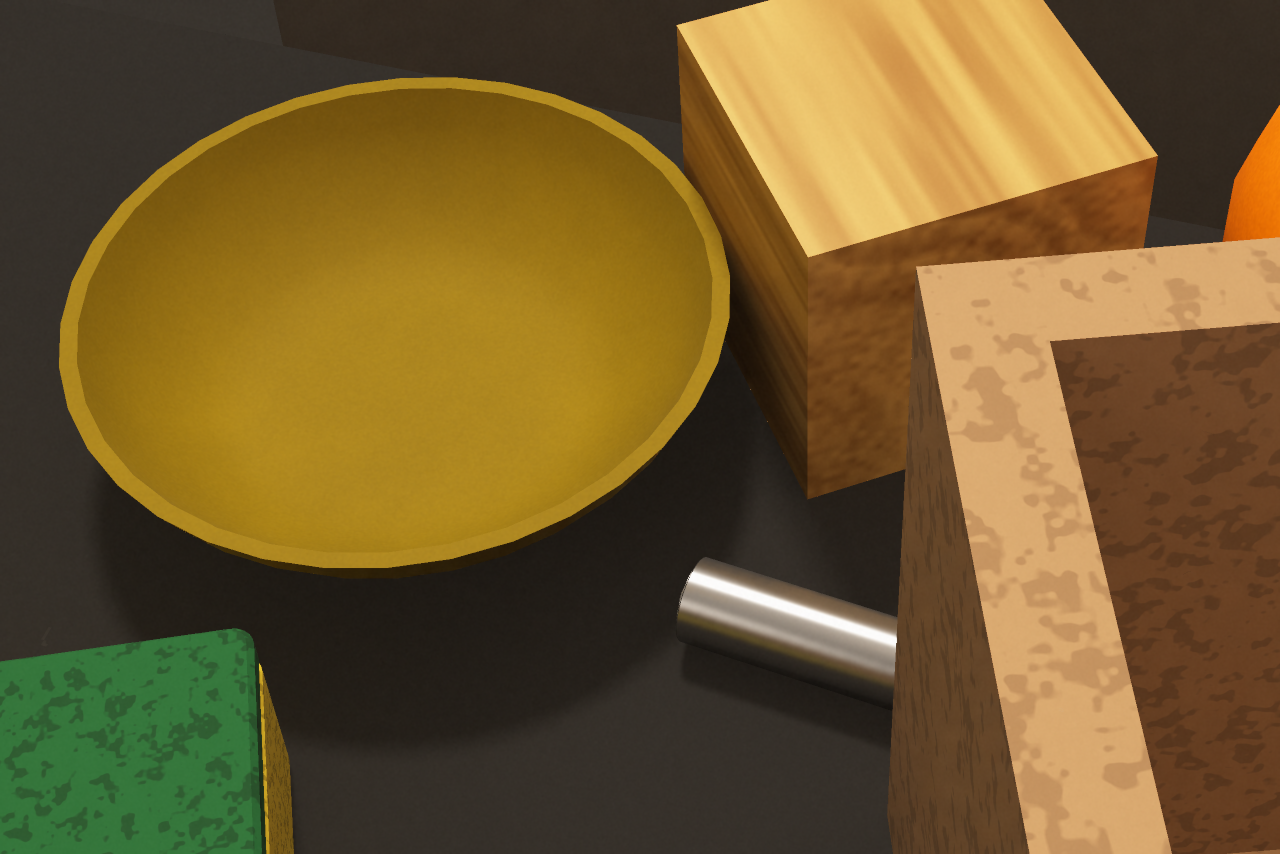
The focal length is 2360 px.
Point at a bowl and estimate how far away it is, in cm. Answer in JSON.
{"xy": [395, 326], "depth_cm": 42.8}
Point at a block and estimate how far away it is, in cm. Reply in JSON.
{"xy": [886, 188], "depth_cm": 36.6}
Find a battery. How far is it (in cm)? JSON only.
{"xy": [789, 631], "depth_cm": 36.9}
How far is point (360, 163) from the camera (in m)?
0.437
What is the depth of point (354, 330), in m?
0.428
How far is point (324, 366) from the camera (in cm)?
42.2
